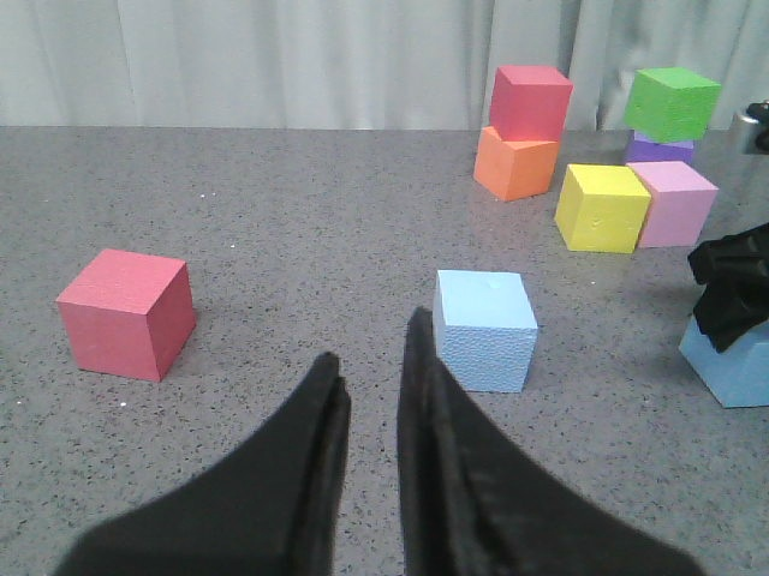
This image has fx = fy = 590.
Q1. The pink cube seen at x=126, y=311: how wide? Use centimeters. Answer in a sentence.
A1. The pink cube seen at x=126, y=311 has a width of 9.4 cm.

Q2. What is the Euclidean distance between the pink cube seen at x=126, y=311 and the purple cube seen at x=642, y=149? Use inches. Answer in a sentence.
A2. In the real scene, the pink cube seen at x=126, y=311 and the purple cube seen at x=642, y=149 are separated by 21.0 in, point to point.

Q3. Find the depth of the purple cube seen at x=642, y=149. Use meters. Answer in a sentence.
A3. The depth of the purple cube seen at x=642, y=149 is 0.634 m.

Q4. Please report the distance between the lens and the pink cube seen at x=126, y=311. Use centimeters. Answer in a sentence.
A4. The range from the camera to the pink cube seen at x=126, y=311 is 36.6 cm.

